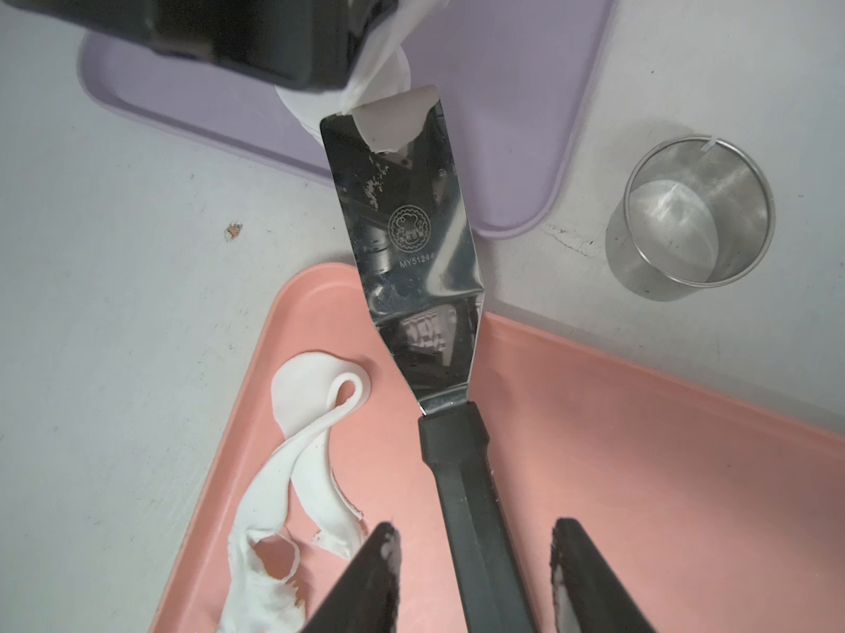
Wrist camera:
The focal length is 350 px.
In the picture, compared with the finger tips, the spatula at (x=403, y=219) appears higher.
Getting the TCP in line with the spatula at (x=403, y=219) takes 0.025m to the left and 0.057m up.
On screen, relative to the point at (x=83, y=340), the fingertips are lower.
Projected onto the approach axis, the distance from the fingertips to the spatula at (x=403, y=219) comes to 0.105m.
